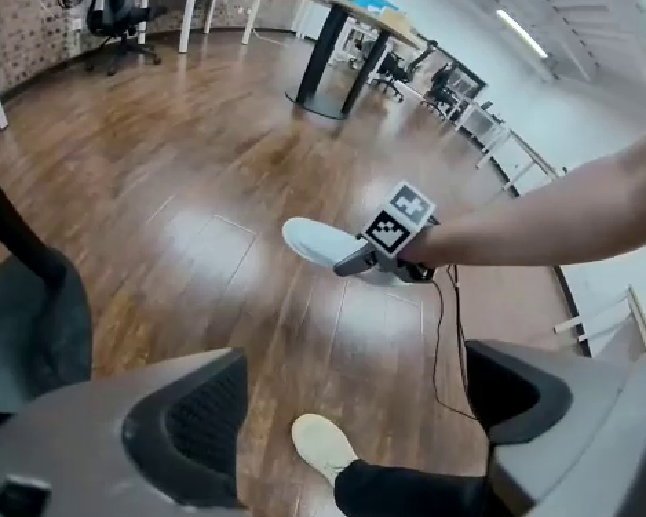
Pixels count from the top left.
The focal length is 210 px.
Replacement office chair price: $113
How far is the spot at pixel (354, 126) from where the picture was taken? Reply in plain English.
Answer:
From where the picture was taken, the spot at pixel (354, 126) is about 5.1 ft away.
Going by depth from the camera, is the point at (314, 239) the nearer one relative to the spot at pixel (489, 104)? Return a boolean.
Answer:
True
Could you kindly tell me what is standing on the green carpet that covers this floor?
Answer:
The floor is brown wood, not green carpet.
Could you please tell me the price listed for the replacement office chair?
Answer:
The replacement office chair is listed at $113.
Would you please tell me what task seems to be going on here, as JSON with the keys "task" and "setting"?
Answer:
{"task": "handling or demonstrating with a pale shoe-like item using a marker-equipped device", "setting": "office-like room"}
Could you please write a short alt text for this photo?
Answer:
A bare limb reaches across a room with a wooden floor, beside a device carrying black-and-white square markers.
